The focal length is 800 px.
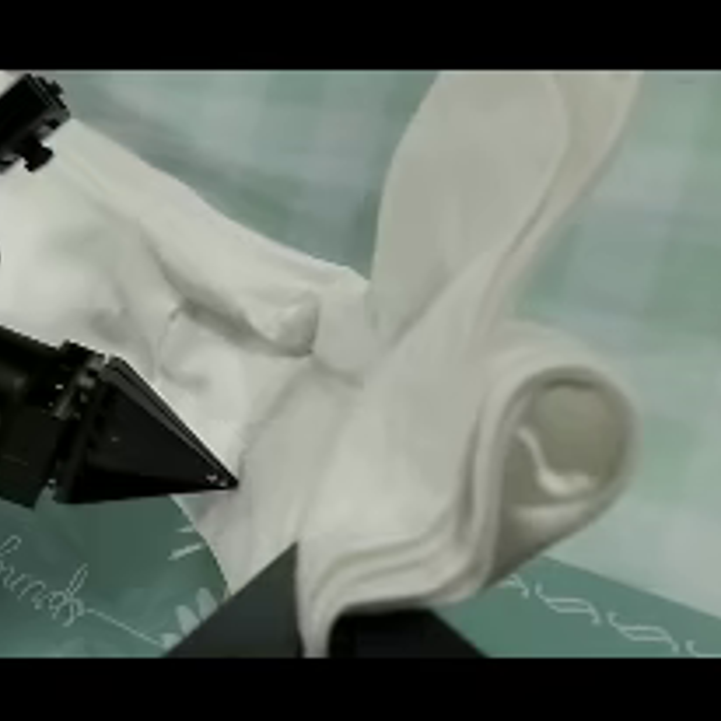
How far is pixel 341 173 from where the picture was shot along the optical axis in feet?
1.439

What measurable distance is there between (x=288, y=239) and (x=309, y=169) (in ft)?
0.129

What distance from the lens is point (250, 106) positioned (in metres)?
0.466

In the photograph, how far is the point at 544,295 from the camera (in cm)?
39.2

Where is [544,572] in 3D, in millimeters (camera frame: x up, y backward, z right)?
(-101, -382, 87)

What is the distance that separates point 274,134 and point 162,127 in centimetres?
8.0

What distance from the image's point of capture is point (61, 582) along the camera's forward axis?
19.91 inches

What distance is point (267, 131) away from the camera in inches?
18.09

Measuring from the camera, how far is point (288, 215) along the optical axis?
0.450 meters

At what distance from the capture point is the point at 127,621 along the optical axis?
1.581ft

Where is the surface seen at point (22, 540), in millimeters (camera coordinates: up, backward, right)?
(-121, -521, -227)

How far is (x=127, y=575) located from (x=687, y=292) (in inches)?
13.82

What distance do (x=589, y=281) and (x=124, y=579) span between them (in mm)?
323

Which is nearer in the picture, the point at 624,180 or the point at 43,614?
the point at 624,180

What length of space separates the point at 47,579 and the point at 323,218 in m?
0.297

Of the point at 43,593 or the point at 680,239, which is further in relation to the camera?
the point at 43,593

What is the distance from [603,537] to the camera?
37.2cm

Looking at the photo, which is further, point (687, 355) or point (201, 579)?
point (201, 579)

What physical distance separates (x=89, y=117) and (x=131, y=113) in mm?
36

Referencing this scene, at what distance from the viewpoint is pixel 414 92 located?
424mm

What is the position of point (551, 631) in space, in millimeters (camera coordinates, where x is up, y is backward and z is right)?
(-128, -379, 90)
